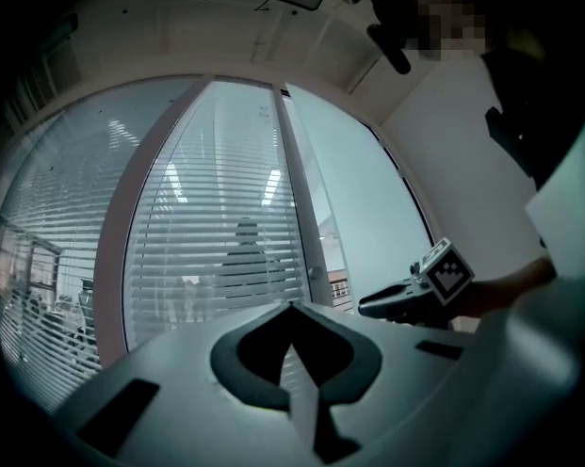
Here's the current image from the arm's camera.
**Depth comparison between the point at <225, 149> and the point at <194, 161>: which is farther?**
the point at <225, 149>

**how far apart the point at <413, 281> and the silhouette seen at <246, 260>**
0.35 m

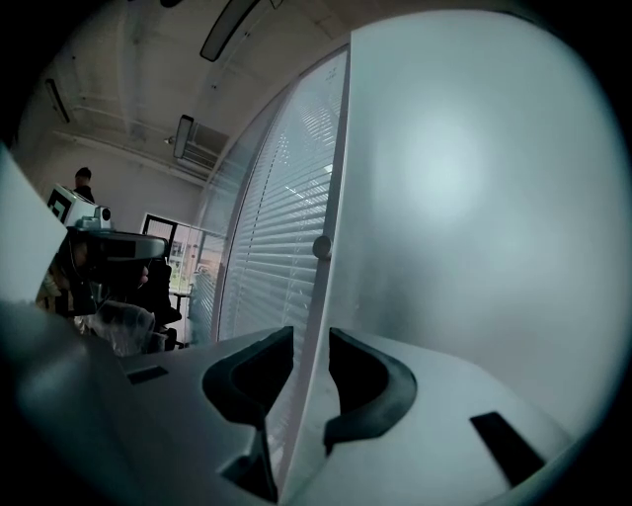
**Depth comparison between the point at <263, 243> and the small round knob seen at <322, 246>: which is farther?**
the point at <263, 243>

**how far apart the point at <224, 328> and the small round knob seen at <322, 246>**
0.47 m

